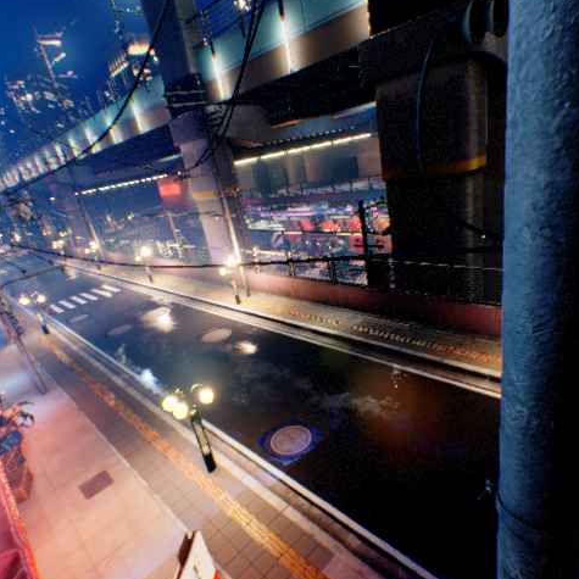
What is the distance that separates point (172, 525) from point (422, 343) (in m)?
8.83

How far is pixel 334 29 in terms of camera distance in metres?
15.0

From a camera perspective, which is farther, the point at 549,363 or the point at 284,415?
the point at 284,415

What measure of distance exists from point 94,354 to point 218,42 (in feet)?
51.6

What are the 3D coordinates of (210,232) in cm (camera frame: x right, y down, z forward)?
(-501, -352, 2494)

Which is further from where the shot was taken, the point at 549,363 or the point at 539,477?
the point at 539,477

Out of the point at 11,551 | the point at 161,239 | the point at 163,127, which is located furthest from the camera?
the point at 161,239

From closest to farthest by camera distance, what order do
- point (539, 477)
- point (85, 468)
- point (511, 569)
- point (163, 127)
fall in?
1. point (539, 477)
2. point (511, 569)
3. point (85, 468)
4. point (163, 127)

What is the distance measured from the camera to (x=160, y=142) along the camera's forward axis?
32737 millimetres

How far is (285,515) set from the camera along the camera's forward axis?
7373 mm

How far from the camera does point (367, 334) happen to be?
13791 mm

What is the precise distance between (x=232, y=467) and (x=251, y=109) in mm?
19895

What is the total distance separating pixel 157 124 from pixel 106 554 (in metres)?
25.1

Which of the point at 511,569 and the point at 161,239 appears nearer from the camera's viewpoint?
the point at 511,569

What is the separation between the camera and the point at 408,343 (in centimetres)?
1269

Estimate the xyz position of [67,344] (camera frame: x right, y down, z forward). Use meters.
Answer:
(-10.64, 2.69, 18.58)

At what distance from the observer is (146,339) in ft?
58.5

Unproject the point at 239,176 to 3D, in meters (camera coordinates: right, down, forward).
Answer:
(-8.00, -17.86, 63.74)

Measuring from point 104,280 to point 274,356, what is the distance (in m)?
22.3

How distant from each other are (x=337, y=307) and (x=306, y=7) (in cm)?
1148

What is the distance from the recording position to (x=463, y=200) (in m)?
13.0

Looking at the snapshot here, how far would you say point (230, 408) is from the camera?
11.4 meters

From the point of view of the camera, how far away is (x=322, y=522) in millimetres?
7287
